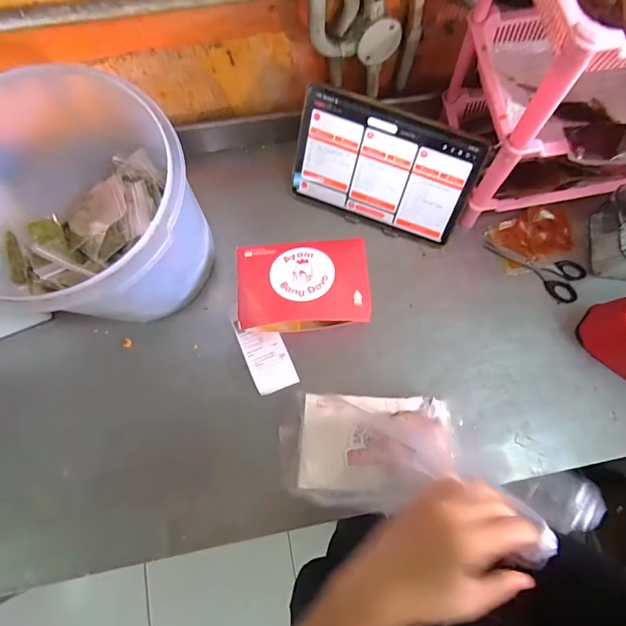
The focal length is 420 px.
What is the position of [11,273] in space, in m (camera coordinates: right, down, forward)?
(-0.337, -0.046, 0.514)

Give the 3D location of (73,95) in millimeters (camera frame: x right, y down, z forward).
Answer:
(-315, -291, 588)

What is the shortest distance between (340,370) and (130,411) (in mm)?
293

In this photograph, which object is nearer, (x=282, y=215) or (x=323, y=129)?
(x=323, y=129)

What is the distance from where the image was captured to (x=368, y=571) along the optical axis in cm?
28.8

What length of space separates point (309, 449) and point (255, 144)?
474 mm

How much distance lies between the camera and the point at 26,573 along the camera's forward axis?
556 mm

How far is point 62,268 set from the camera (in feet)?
1.769

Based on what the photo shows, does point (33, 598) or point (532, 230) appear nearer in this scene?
point (532, 230)

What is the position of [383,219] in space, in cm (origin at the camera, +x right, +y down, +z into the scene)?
(11.0, -14.4, 62.7)

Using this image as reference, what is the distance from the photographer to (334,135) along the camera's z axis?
57.6cm

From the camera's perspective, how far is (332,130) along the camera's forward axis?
22.55 inches

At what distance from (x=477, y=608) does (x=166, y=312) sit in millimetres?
485

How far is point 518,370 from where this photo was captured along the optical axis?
22.84 inches

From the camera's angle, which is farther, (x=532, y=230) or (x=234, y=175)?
(x=234, y=175)

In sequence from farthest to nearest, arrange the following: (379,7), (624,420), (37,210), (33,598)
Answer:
(33,598) → (37,210) → (624,420) → (379,7)

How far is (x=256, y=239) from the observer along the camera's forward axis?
650 millimetres

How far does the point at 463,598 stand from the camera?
280 millimetres

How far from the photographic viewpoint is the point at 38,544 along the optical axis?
570 mm

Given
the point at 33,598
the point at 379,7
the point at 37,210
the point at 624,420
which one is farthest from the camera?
the point at 33,598

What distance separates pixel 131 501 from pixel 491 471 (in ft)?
1.542

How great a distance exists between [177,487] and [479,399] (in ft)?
1.384

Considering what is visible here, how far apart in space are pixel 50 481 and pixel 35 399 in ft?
0.363
